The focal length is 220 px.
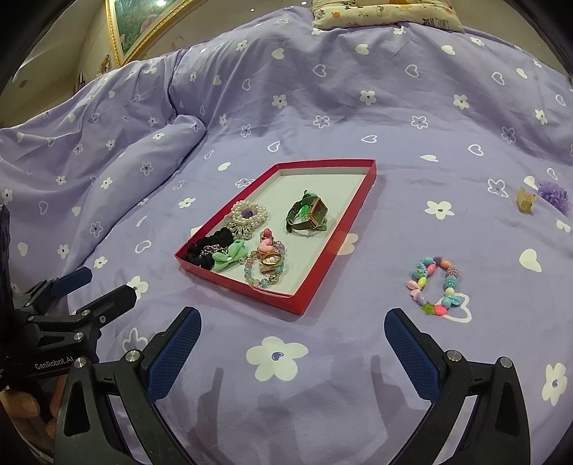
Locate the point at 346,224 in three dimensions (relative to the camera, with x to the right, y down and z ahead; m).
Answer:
(0.063, -0.025, 0.248)

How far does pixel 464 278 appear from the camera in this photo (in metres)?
0.162

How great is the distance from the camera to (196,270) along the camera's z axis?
0.257 meters

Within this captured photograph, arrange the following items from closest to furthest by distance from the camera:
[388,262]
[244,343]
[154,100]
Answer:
[244,343]
[388,262]
[154,100]

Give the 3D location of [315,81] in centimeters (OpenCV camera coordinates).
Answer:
(6.3, -42.6, 45.5)

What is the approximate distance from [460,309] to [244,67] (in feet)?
2.445

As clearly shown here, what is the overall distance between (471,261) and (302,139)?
1.475ft

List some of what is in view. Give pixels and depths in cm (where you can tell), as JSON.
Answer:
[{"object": "pastel bead bracelet", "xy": [434, 284]}, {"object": "yellow clip", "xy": [524, 201]}, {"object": "red tray", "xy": [322, 271], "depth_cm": 20.8}]

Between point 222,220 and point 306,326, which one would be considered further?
point 222,220

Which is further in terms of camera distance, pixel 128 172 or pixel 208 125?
pixel 208 125

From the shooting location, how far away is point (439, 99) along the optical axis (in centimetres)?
35.4

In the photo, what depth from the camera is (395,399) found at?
102 millimetres

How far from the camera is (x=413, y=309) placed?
16.0 cm

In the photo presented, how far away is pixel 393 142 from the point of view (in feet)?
1.263

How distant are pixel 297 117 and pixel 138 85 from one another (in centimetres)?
75.3

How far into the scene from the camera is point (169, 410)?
11.4 centimetres

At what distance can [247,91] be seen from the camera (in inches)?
21.23

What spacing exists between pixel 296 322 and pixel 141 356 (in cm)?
13.8
